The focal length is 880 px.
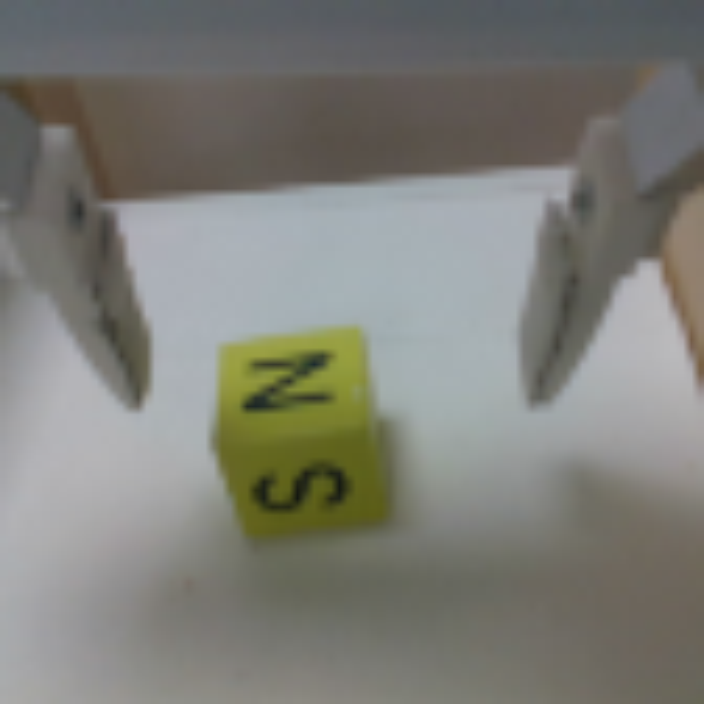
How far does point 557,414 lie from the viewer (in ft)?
0.767

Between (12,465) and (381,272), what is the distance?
4.95 inches

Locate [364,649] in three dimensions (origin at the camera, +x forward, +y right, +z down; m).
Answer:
(0.192, 0.001, 0.065)

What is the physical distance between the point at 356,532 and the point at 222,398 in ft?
0.154

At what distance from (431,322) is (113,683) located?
0.133m

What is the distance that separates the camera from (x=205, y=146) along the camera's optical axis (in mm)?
414

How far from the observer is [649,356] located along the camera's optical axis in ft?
0.800

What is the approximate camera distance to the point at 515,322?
0.262 metres

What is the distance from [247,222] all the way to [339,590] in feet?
0.515

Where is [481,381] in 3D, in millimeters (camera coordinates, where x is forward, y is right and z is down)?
(246, 34, 8)

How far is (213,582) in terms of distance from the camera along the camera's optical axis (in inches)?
8.26

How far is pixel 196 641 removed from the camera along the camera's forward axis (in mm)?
199

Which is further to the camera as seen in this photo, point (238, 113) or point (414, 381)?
point (238, 113)

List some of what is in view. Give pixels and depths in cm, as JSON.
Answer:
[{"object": "yellow block", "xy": [314, 431], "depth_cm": 19.1}]

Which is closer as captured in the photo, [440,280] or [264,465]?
[264,465]

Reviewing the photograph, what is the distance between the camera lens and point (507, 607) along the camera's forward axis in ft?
0.641

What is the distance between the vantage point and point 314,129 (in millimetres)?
389

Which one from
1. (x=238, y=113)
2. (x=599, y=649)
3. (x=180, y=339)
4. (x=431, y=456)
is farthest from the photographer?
(x=238, y=113)
